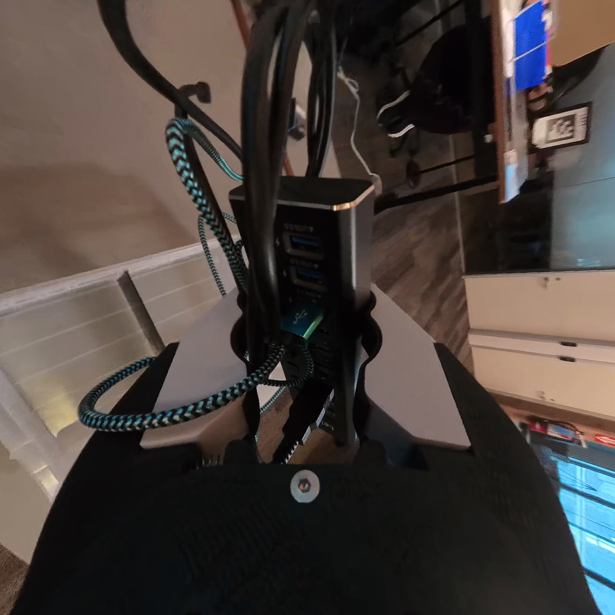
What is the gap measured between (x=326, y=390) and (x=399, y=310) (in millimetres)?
54

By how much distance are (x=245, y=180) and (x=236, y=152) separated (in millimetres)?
117

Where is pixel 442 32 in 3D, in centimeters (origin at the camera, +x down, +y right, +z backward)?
(-283.8, 139.5, -266.6)

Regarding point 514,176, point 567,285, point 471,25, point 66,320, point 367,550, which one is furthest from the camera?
point 567,285

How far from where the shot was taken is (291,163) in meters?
0.528

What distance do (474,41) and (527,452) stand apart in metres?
1.748

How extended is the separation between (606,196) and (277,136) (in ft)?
13.186

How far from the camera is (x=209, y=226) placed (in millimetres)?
88

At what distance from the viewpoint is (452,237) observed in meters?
3.350

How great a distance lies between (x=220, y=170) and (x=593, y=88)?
145.31 inches

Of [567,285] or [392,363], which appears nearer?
[392,363]

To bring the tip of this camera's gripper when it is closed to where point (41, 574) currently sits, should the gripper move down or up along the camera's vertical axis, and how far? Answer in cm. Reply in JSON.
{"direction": "down", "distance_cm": 5.8}

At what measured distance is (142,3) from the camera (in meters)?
0.341

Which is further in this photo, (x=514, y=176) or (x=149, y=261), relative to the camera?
(x=514, y=176)

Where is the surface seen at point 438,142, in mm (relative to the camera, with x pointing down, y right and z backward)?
(-1824, 1448, -2855)

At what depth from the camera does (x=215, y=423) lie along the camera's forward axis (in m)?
0.066

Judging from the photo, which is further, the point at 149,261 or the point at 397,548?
the point at 149,261

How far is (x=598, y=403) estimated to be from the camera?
11.342ft

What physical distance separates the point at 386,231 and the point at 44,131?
217.4 centimetres

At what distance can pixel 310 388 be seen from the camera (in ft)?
0.433

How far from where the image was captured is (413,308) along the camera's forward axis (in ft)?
8.662

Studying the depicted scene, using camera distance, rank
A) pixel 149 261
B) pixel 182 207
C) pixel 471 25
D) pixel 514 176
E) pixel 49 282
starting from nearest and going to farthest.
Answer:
pixel 49 282 → pixel 149 261 → pixel 182 207 → pixel 471 25 → pixel 514 176

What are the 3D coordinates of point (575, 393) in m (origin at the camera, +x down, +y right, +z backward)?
(1.190, 3.712, -3.570)

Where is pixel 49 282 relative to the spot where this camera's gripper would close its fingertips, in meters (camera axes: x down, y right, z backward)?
(-0.009, -0.224, -0.071)

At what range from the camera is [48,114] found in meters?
0.285

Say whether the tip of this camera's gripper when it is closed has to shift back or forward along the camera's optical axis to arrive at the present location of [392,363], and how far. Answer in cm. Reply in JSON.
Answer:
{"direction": "back", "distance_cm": 7.1}

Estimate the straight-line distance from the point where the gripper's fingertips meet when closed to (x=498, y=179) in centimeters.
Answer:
173.4
